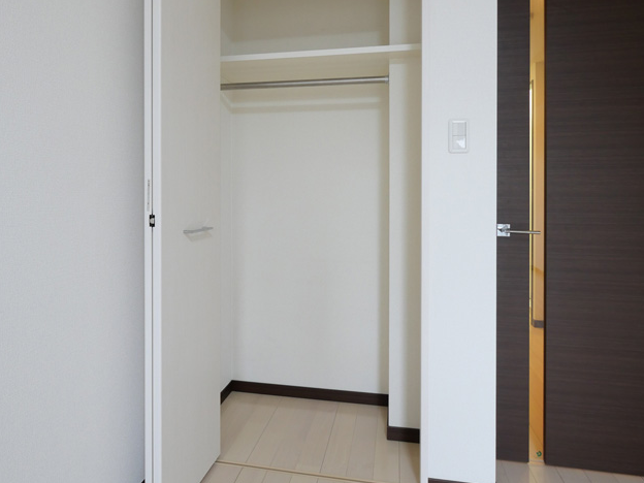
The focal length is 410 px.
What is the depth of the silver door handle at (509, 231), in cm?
161.7
